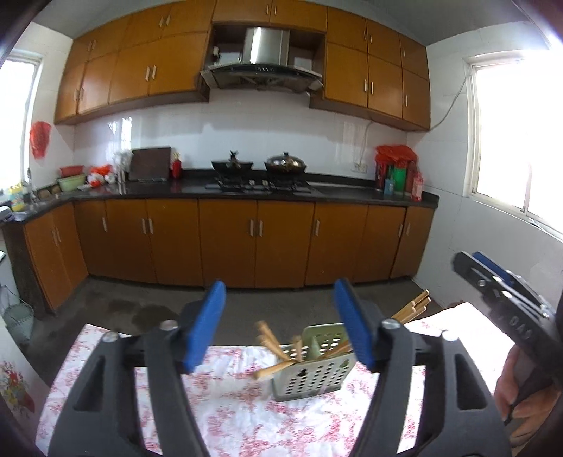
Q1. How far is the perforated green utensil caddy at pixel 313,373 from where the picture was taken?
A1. 0.26 m

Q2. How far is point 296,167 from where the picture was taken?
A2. 1.50 m

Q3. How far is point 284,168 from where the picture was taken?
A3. 1.47 m

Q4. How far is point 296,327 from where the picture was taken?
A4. 1.27 m

